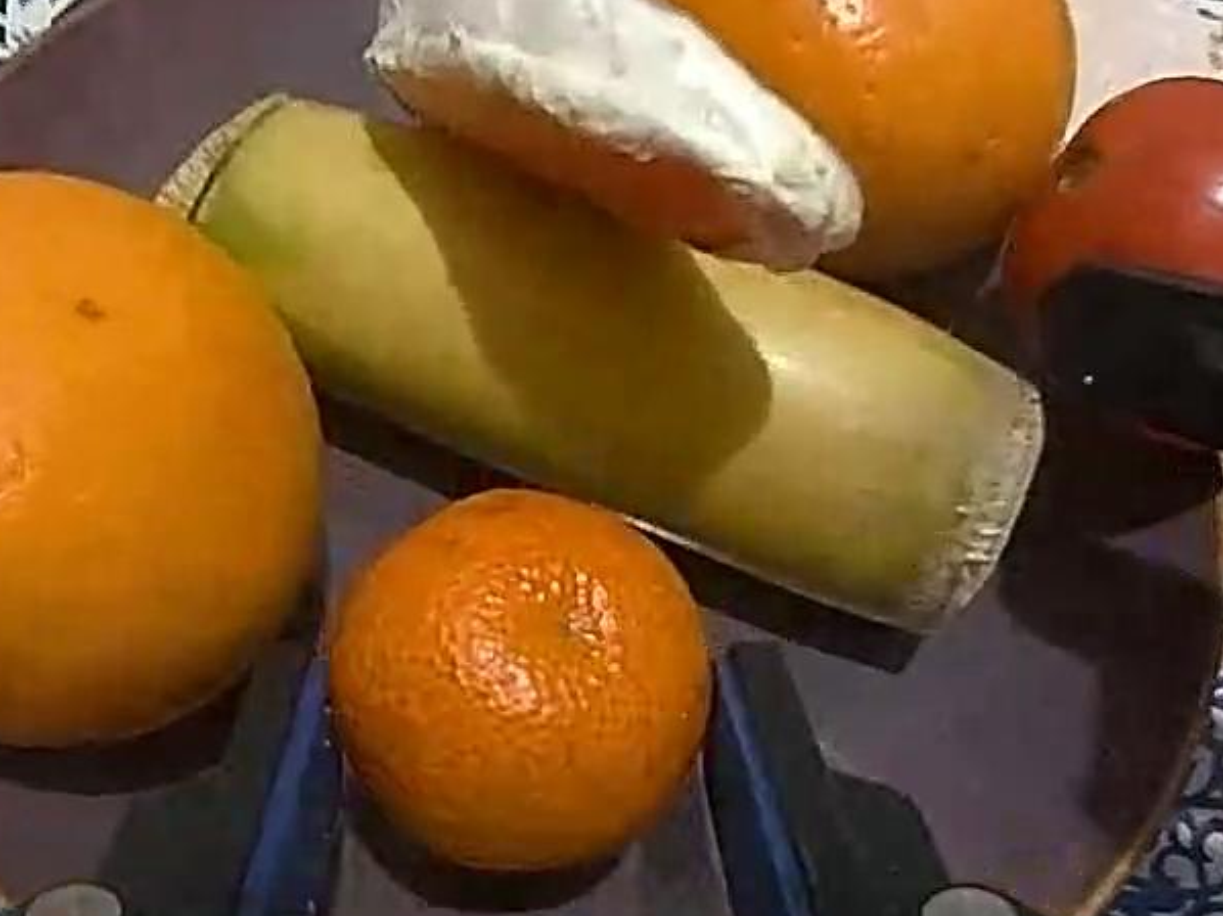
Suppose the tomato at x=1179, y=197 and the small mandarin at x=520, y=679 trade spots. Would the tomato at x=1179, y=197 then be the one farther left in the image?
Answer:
yes
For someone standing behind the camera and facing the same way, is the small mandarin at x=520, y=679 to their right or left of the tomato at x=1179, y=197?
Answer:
left
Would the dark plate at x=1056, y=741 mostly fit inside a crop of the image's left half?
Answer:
no
